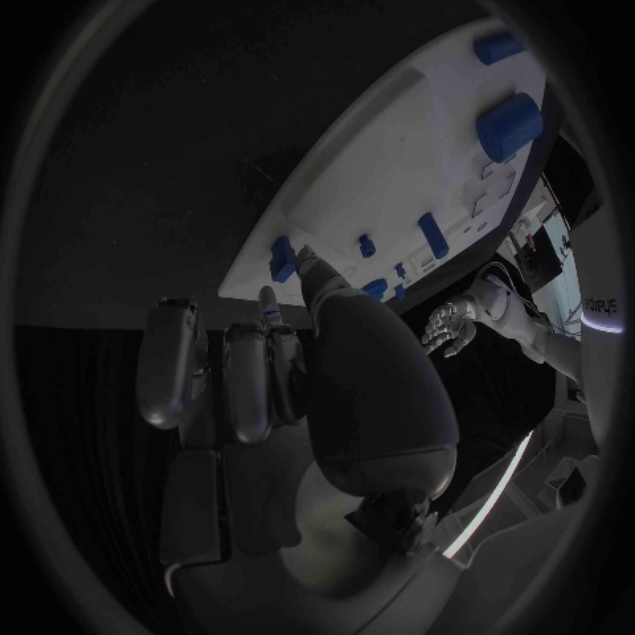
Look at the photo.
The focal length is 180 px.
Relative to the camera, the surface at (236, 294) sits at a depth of 181 mm.
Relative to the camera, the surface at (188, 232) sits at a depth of 106 mm.
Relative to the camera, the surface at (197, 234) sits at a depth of 111 mm.
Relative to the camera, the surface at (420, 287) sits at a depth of 457 mm.
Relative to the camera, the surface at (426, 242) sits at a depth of 226 mm.
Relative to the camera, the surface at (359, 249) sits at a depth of 164 mm.
